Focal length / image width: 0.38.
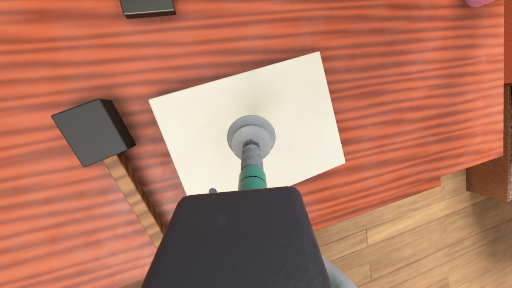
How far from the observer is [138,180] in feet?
0.861

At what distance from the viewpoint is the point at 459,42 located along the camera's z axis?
36.5 centimetres

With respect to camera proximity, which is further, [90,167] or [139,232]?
[139,232]

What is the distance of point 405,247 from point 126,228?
1823 mm

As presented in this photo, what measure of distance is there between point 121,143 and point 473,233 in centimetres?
243.1

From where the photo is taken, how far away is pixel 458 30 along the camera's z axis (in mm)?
361

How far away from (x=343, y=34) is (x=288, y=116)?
0.160 metres

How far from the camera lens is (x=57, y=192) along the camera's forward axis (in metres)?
0.242

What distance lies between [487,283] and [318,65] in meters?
2.704

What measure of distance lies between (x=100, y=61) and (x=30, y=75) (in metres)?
0.070

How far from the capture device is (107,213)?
0.258 metres

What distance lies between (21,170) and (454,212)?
7.341 ft

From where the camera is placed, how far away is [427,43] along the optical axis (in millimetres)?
348

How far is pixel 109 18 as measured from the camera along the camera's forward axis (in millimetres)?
235

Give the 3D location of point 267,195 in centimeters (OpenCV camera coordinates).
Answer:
(0.3, 1.2, 5.0)

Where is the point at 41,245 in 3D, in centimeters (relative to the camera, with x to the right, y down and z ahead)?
(-25.4, 12.0, 24.5)

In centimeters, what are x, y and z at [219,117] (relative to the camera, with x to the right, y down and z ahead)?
(-4.4, -3.2, 24.9)

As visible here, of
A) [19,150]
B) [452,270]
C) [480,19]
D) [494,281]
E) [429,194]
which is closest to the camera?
[19,150]

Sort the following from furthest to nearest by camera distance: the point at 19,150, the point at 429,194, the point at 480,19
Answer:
the point at 429,194 → the point at 480,19 → the point at 19,150

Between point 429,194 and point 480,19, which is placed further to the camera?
point 429,194

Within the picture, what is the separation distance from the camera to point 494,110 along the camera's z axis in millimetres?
406

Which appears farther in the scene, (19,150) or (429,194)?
(429,194)

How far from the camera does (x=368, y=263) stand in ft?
4.580
